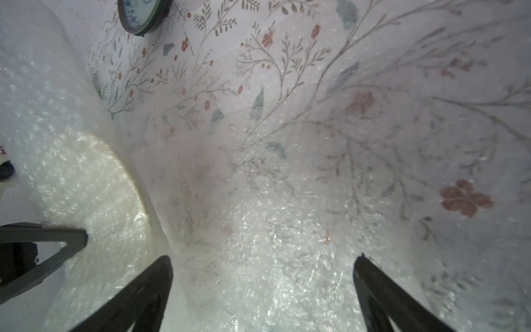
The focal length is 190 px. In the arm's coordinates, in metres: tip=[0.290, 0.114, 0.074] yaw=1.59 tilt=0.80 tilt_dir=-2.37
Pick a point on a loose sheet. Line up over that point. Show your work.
Loose sheet: pixel (287, 229)
Where the gripper would land: (310, 238)
Gap right in the image ~ -0.020 m
Gap up in the image ~ 0.003 m
Image right, in the arm's axes = (cos(yaw), sin(yaw)) = (cos(1.59), sin(1.59)) = (-0.019, 1.000)
Image up, in the arm's axes = (-sin(yaw), cos(yaw)) = (-1.000, -0.019)
Move = gap right * image right + gap up * image up = -0.020 * (-0.019, 1.000) + 0.003 * (-1.000, -0.019) = (-0.003, -0.020) m
Goal = tip + move = (0.290, 0.114) + (-0.003, -0.020) = (0.287, 0.094) m
Distance to move = sqrt((-0.003)**2 + (-0.020)**2) = 0.02022 m
Lined up already (within 0.02 m)? 0.02022 >= 0.02, so no
